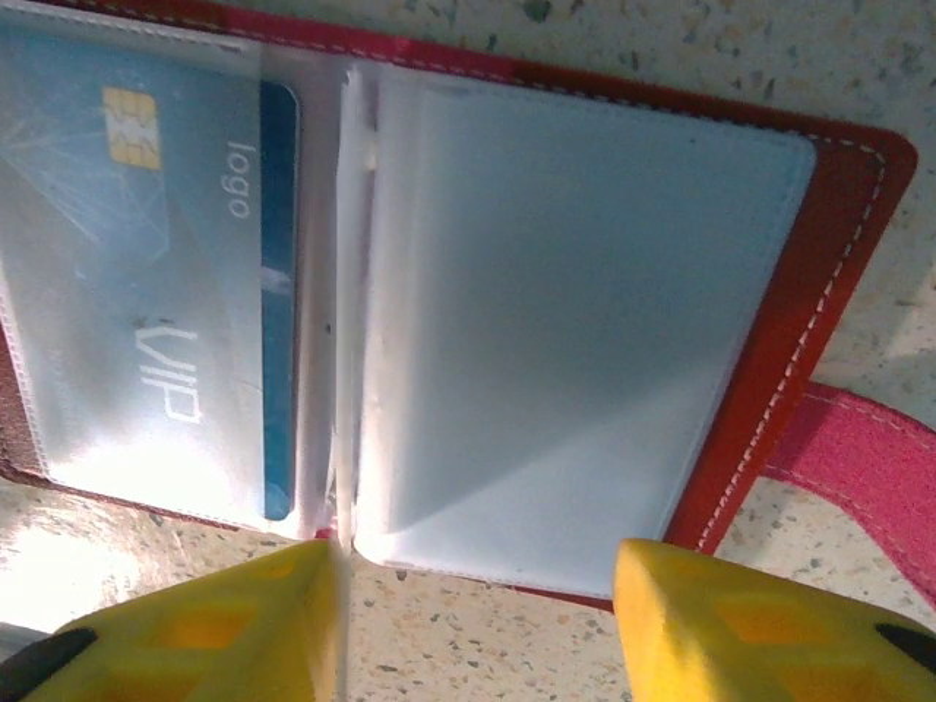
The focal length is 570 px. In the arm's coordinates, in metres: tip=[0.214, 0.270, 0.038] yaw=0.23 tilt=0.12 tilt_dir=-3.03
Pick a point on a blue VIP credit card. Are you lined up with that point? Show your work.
Blue VIP credit card: pixel (145, 278)
Where the gripper would land: (490, 493)
Error right in the picture ≈ -0.059 m
Error up in the picture ≈ 0.042 m
Picture right, in the arm's axes = (cos(yaw), sin(yaw)) = (cos(0.23), sin(0.23)) = (0.974, 0.228)
Picture up, in the arm's axes = (-sin(yaw), cos(yaw)) = (-0.228, 0.974)
Move = error right · picture right + error up · picture up = -0.059 · (0.974, 0.228) + 0.042 · (-0.228, 0.974) = (-0.067, 0.027) m
Goal = tip + move = (0.214, 0.270) + (-0.067, 0.027) = (0.147, 0.297) m
Distance to move = √((-0.067)² + 0.027²) = 0.072 m
Lined up (within 0.02 m)? 0.072 ≥ 0.02, so no
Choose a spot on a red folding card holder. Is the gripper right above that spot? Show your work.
Red folding card holder: pixel (841, 234)
Where the gripper would land: (490, 493)
Error right in the picture ≈ 0.052 m
Error up in the picture ≈ 0.051 m
Picture right, in the arm's axes = (cos(yaw), sin(yaw)) = (cos(0.23), sin(0.23)) = (0.974, 0.228)
Picture up, in the arm's axes = (-sin(yaw), cos(yaw)) = (-0.228, 0.974)
Move = error right · picture right + error up · picture up = 0.052 · (0.974, 0.228) + 0.051 · (-0.228, 0.974) = (0.039, 0.062) m
Goal = tip + move = (0.214, 0.270) + (0.039, 0.062) = (0.253, 0.332) m
Distance to move = √(0.039² + 0.062²) = 0.073 m
Lined up (within 0.02 m)? 0.073 ≥ 0.02, so no
